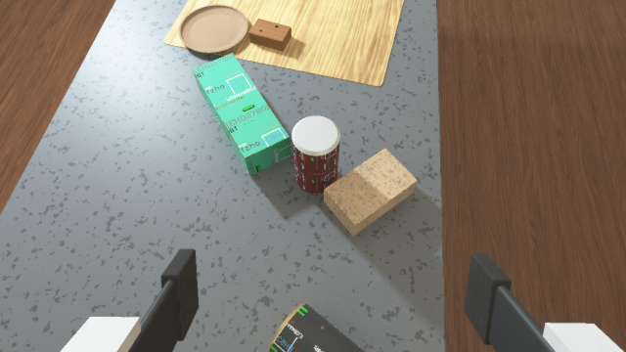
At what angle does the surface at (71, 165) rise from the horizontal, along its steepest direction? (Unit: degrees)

0

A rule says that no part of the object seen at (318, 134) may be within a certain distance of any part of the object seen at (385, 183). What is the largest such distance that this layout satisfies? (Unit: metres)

0.008

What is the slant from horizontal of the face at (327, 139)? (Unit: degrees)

0

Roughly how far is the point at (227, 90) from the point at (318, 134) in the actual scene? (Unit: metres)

0.214

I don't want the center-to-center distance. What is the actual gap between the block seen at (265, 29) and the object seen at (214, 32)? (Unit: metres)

0.012

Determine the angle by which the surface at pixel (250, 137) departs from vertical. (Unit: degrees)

90

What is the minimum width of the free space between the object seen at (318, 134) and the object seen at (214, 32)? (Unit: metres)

0.288

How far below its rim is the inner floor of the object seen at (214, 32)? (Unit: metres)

0.009

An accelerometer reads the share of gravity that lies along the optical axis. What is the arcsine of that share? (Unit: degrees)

61

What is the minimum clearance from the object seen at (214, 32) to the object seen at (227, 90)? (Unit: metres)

0.056

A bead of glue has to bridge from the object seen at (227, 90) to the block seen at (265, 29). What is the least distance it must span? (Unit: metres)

0.082

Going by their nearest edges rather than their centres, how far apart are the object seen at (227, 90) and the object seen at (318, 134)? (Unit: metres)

0.025

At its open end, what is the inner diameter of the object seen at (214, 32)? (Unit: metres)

0.130

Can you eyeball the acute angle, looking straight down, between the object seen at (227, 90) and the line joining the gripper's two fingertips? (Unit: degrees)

59

